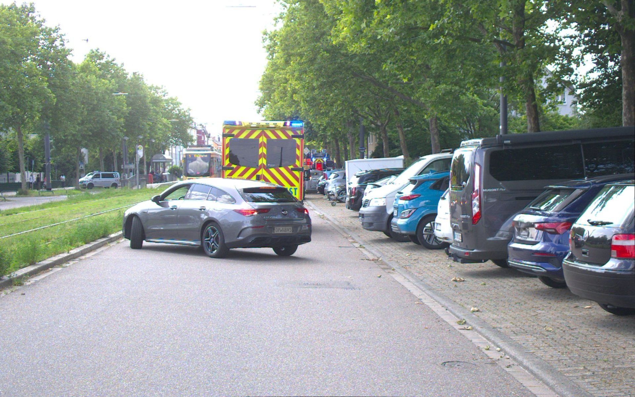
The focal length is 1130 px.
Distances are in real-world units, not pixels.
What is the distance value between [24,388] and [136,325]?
3.34 m

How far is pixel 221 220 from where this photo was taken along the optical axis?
20.9 metres

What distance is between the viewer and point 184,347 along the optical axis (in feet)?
33.0

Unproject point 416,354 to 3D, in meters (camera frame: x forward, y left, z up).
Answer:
(9.84, -0.88, -1.38)

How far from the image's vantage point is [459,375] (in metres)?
8.88

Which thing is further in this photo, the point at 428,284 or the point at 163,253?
the point at 163,253

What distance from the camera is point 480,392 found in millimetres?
8268

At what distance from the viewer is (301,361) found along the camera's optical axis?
30.9 ft

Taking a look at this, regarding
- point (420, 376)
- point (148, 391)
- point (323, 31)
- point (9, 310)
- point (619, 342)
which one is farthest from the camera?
point (323, 31)

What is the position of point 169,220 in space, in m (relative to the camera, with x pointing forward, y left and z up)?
(21.86, 2.81, -0.50)

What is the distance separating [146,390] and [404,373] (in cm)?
212

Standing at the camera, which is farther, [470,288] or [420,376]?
[470,288]

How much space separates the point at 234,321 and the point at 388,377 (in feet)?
11.2

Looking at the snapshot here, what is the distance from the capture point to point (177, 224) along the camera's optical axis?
71.6 feet

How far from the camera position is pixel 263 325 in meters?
11.5

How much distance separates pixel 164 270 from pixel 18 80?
60.7 m

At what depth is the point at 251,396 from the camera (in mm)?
7869

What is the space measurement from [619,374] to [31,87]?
232 feet

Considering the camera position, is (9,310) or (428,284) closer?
(9,310)

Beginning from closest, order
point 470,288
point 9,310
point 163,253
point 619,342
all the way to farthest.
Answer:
1. point 619,342
2. point 9,310
3. point 470,288
4. point 163,253

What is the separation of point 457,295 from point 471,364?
201 inches

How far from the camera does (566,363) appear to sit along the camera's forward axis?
9.09 meters

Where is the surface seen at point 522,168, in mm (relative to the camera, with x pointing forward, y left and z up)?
(16011, -2924, 358)
